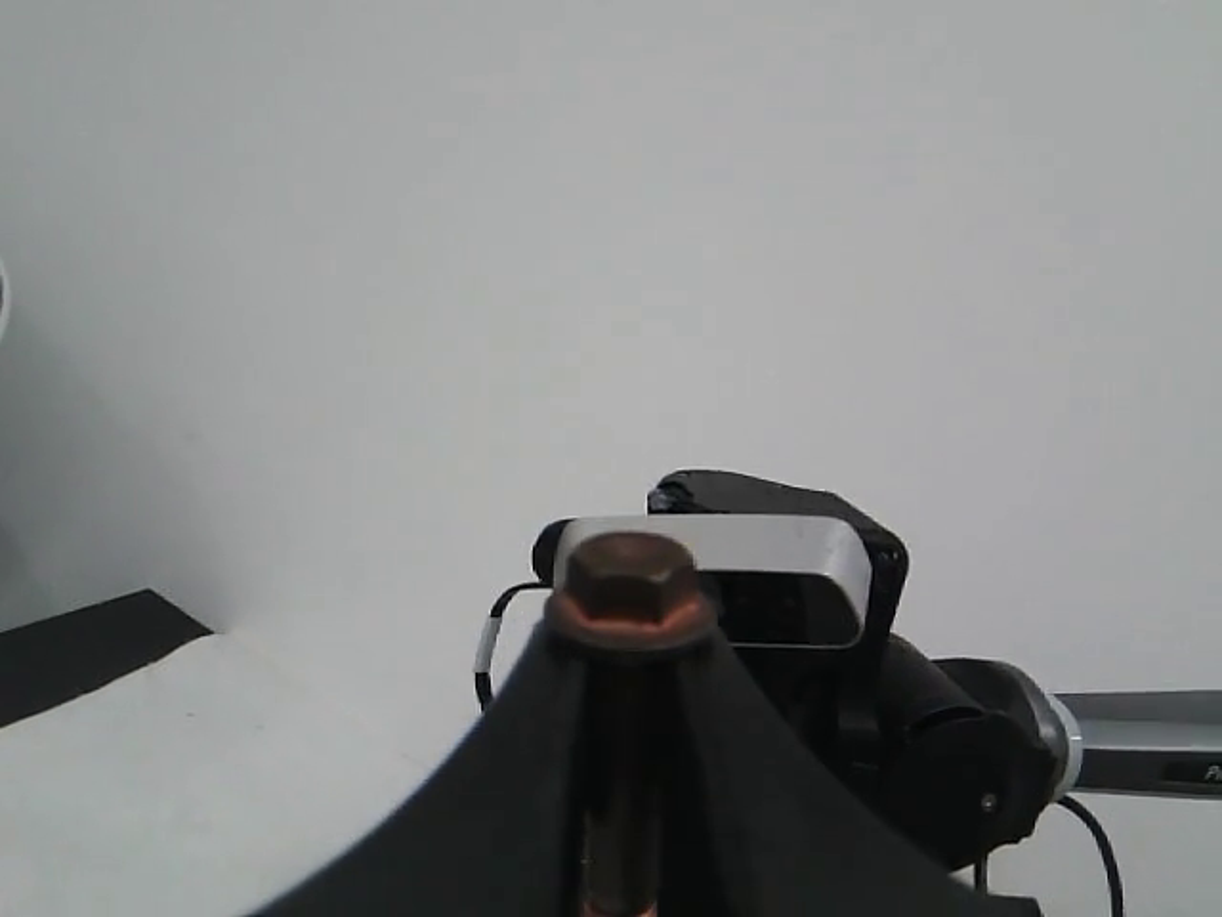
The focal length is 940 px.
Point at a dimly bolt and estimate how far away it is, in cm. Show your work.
Location: (625, 574)
Edge pixels: (566, 572), (696, 580)
Span in pixels = √((696 − 566)² + (580 − 572)²) = 130 px
Actual span ≈ 1.5 cm
Distance from the camera = focal length × actual span / span in pixels = 940 × 1.5 / 130 = 10.8 cm
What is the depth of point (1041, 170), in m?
0.59
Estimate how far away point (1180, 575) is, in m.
0.61
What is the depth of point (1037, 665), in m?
0.64
